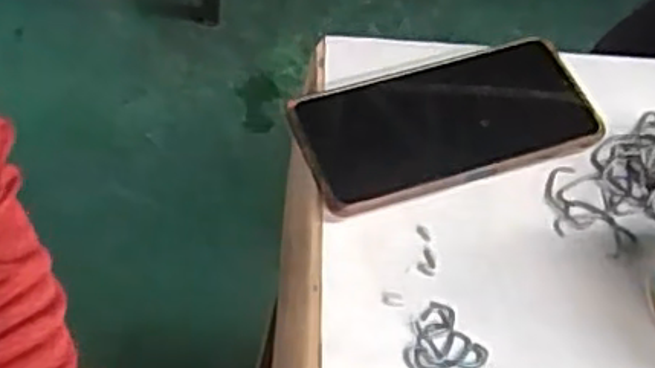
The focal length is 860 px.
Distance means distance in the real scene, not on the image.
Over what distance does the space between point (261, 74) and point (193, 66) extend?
125mm

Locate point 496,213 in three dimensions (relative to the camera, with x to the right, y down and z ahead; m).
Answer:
(0.093, 0.016, 0.496)

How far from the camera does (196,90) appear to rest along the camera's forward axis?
1.479 metres

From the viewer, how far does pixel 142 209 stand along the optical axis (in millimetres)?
1372

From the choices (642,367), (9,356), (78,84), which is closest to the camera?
(9,356)

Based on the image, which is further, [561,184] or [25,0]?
[25,0]

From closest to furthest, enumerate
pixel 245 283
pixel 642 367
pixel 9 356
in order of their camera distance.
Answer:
pixel 9 356 → pixel 642 367 → pixel 245 283

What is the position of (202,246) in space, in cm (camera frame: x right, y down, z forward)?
(-19.6, 9.8, 133.5)

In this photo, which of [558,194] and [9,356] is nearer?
[9,356]

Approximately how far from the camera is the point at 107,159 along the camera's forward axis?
1.422 meters

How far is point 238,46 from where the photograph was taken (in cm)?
151.8

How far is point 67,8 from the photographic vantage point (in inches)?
61.52

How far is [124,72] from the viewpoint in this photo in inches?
59.41

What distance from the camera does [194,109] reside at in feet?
4.799

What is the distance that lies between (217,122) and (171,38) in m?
0.204

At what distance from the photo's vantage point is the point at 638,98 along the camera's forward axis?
1.787 ft

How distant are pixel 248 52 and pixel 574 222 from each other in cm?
108.2

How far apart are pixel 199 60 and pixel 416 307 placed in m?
1.117

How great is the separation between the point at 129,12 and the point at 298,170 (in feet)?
3.810

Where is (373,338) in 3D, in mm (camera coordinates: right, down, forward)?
(24, 81, 458)

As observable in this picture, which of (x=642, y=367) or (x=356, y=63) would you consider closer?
(x=642, y=367)

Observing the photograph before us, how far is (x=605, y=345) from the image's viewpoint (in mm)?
472

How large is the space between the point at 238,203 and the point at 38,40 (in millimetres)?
511
